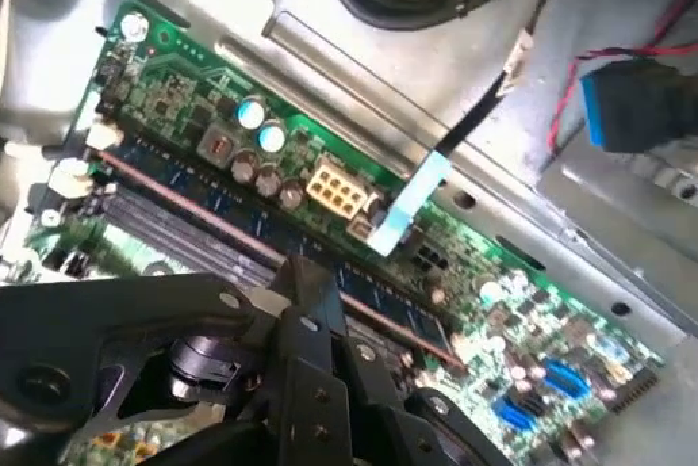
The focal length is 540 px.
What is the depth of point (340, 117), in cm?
18.4
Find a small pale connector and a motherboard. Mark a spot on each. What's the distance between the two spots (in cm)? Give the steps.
Small pale connector: pixel (338, 191), depth: about 17.5 cm
Motherboard: pixel (198, 171), depth: about 18.7 cm
Difference in the image plane: about 4.9 cm
Depth difference = 18.7 - 17.5 = 1.2 cm
Total distance = sqrt(difference in the image plane^2 + depth difference^2) = sqrt(4.9^2 + 1.2^2) = 5.0 cm
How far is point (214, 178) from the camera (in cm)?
17.9
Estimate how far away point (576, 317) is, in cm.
21.0
